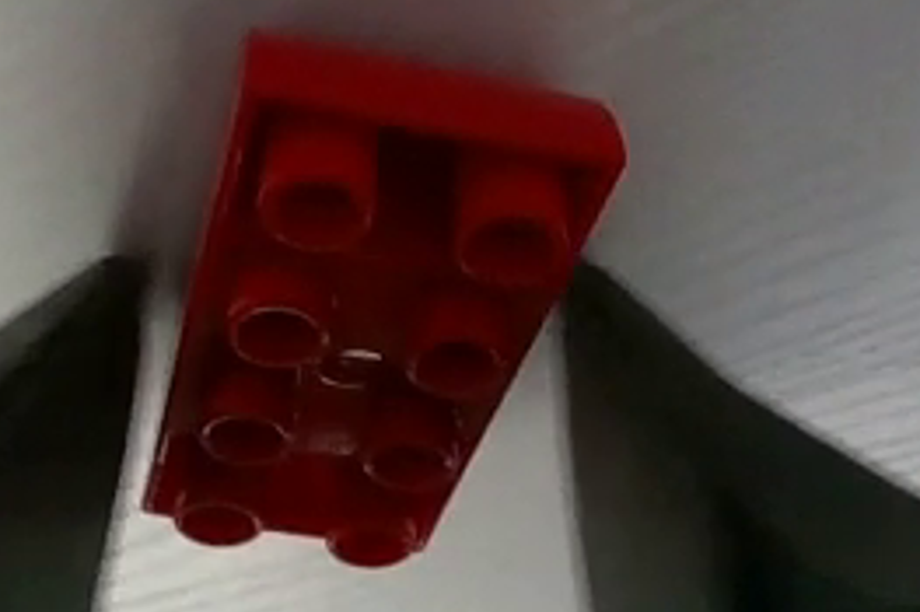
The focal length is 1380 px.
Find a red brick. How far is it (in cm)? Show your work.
Pixel: (376, 302)
Endpoints: (194, 272), (528, 352)
Apparent size = √((528 − 194)² + (352 − 272)²) = 343 px
Physical size ≈ 3.1 cm
Depth = focal length × physical size / apparent size = 1380 × 3.1 / 343 = 12.5 cm
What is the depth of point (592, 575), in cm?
13.3
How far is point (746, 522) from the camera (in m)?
0.08
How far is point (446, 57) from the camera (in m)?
0.13
